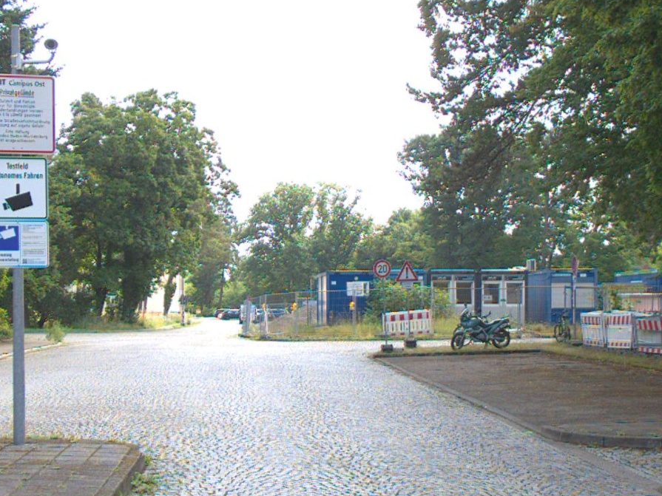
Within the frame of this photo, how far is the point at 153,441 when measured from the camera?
13.5 meters

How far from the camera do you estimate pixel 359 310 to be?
57.8 m

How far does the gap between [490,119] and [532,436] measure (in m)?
27.5

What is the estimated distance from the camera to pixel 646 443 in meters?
14.7

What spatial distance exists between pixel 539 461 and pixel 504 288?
45668mm

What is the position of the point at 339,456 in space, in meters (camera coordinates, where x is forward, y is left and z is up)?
(12.87, -0.09, -2.15)

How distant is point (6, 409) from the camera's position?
1778 centimetres

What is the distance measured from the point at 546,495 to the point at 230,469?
302 cm

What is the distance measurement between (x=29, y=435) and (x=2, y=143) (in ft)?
12.4

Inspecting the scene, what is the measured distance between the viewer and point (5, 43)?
5175cm

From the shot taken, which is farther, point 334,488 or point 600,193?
point 600,193

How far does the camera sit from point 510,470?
40.3ft

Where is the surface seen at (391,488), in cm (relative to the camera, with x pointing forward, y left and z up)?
(1060, -54, -204)

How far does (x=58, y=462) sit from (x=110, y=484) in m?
1.40

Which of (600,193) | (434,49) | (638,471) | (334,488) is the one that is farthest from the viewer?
(434,49)

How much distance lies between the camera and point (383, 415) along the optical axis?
1829 cm

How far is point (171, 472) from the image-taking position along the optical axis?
10980 mm

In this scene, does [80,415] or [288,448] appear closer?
[288,448]

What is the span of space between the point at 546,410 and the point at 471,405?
174 cm

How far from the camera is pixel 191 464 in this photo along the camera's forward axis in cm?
1168

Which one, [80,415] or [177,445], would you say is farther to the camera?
[80,415]

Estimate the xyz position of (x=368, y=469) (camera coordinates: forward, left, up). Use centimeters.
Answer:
(1194, -38, -211)

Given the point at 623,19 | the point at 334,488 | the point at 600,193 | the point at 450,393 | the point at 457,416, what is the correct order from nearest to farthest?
1. the point at 334,488
2. the point at 623,19
3. the point at 457,416
4. the point at 450,393
5. the point at 600,193
